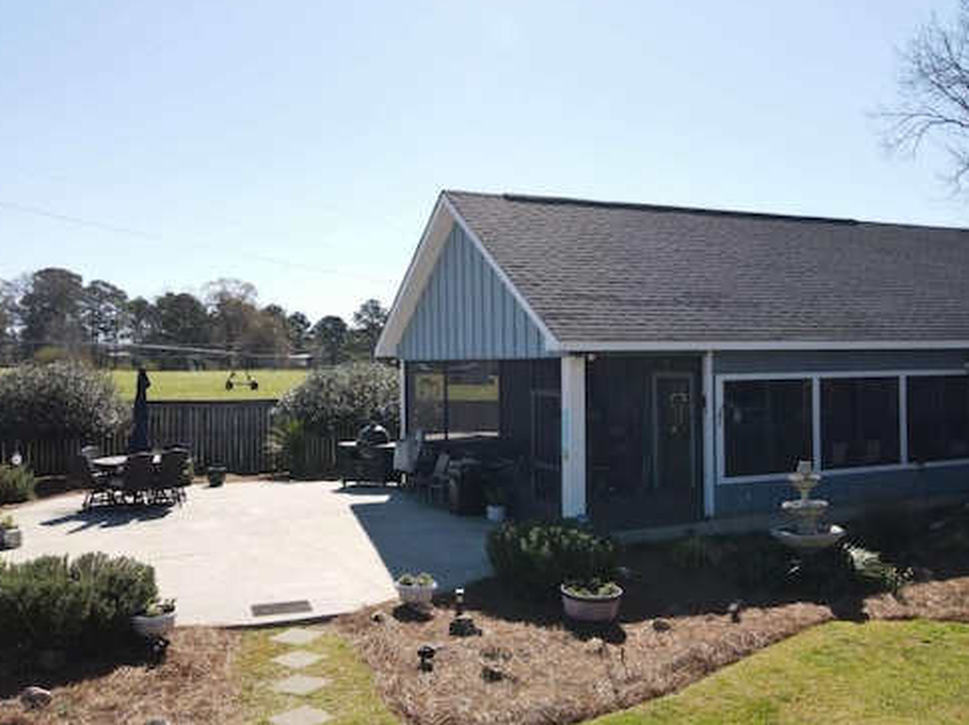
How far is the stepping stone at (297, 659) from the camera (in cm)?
676.2
